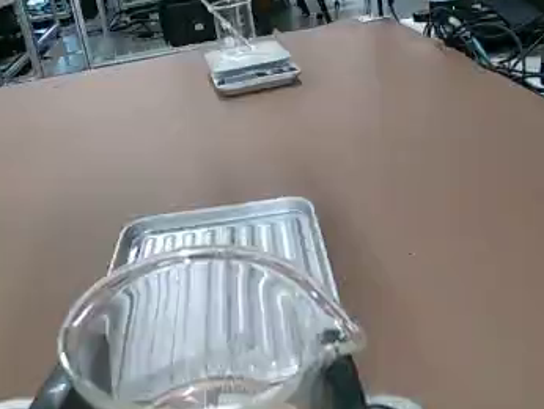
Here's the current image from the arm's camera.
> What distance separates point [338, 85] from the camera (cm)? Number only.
99.3
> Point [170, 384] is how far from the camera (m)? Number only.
0.177
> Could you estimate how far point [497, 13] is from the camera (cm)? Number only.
107.5
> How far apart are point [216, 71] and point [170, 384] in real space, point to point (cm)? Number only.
92.1
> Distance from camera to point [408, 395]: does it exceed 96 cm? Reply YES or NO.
NO
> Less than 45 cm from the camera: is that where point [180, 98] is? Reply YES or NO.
NO
